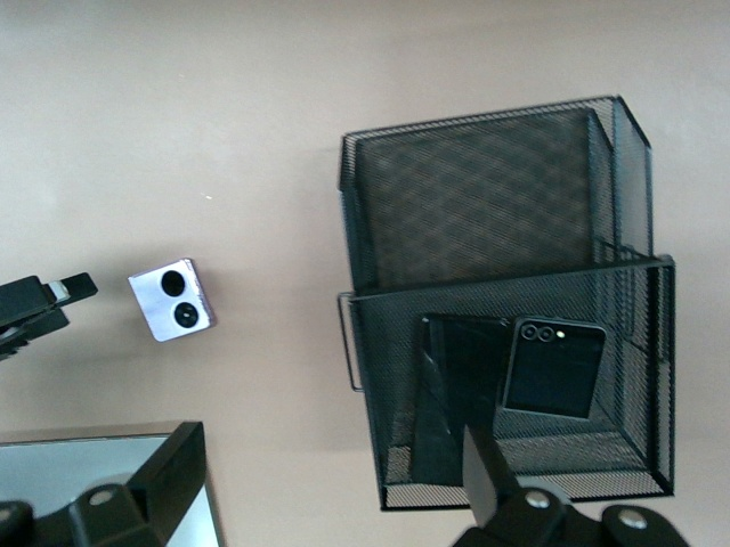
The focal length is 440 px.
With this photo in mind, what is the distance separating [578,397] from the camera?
36.0cm

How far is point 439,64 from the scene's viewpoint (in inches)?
17.72

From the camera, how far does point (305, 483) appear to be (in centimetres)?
56.6

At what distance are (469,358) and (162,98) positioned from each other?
0.426 metres

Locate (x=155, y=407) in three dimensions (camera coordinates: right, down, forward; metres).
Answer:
(-0.274, 0.171, 0.566)

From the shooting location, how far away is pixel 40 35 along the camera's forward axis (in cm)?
48.4

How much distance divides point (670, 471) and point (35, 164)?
2.361 ft

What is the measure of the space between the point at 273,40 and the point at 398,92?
143 millimetres

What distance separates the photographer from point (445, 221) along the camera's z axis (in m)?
0.481

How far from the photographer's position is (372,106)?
465 mm

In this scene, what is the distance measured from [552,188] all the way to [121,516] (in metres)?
0.464

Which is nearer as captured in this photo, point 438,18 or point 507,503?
point 507,503

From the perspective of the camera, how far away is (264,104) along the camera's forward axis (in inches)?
18.70

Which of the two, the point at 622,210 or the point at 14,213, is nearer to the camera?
the point at 622,210

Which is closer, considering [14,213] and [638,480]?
[638,480]

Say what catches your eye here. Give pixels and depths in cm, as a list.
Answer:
- black slab phone (439, 399): 37.8 cm

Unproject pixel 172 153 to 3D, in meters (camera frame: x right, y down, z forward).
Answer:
(-0.220, -0.138, 0.496)

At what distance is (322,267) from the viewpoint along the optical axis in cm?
50.5
